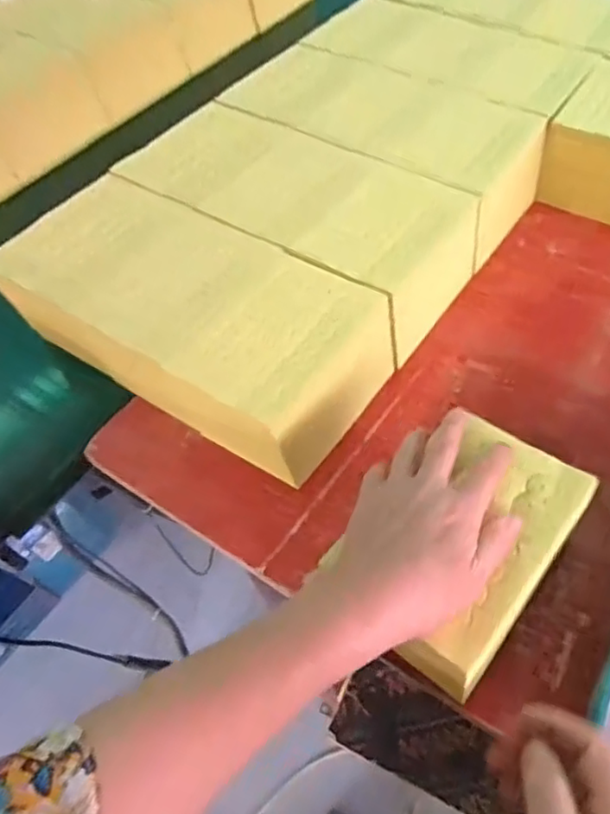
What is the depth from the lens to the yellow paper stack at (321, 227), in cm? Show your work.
Edge pixels: (191, 114), (457, 295)
True size across the view ≈ 35.1 cm
Apparent size = √((457 - 191)² + (295 - 114)²) = 322 px
Focal length ≈ 610 px
Distance from the camera = focal length × true size / apparent size = 610 × 35.1 / 322 = 66.5 cm
